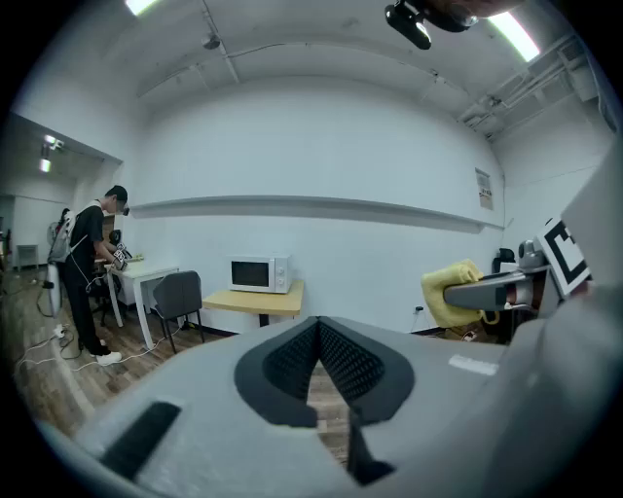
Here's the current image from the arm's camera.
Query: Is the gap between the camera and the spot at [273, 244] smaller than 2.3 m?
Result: Yes.
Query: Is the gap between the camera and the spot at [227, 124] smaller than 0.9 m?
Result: No.
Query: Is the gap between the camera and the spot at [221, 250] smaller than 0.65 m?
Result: No.
